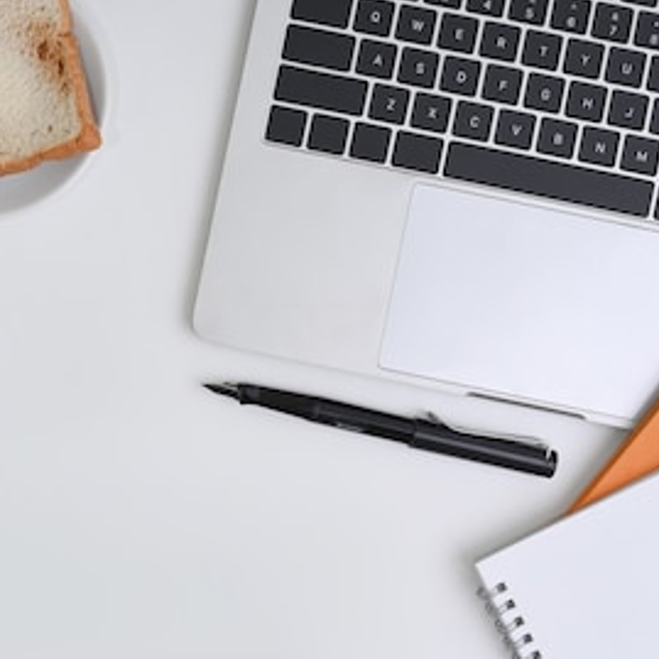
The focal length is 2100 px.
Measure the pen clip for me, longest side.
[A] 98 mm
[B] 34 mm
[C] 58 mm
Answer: C
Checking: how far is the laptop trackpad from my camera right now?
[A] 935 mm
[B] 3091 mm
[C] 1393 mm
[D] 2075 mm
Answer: A
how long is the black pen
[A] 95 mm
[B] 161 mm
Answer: B
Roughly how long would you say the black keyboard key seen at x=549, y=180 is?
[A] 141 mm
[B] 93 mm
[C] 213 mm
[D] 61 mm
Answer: B
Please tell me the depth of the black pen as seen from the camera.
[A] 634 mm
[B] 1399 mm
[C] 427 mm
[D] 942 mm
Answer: D
